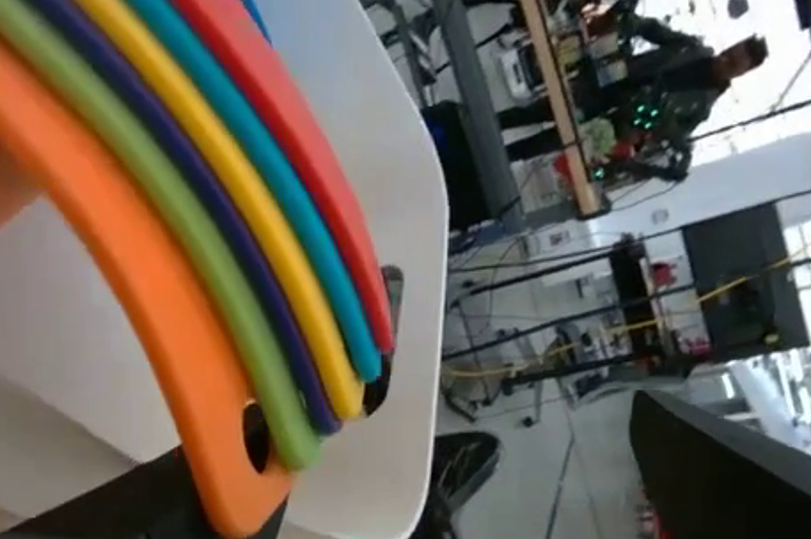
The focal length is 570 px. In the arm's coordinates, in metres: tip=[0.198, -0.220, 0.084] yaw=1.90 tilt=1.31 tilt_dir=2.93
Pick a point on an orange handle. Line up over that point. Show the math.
Orange handle: pixel (236, 499)
Spot straight below the gripper: (108, 490)
Gap right in the picture ≈ -0.040 m (measured parallel to the ground, though from here the point appears right of the landing spot)
Gap up in the picture ≈ -0.025 m
Picture right, in the arm's axes = (cos(yaw), sin(yaw)) = (cos(1.90), sin(1.90)) = (-0.323, 0.946)
Picture up, in the arm's axes = (-sin(yaw), cos(yaw)) = (-0.946, -0.323)
Move = gap right · picture right + gap up · picture up = -0.040 · (-0.323, 0.946) + (-0.025) · (-0.946, -0.323) = (0.037, -0.030) m
New position = tip + move = (0.198, -0.220) + (0.037, -0.030) = (0.235, -0.250) m
Distance to move = √(0.037² + (-0.030)²) = 0.048 m
Lined up before moving (within 0.02 m)? 0.048 ≥ 0.02, so no
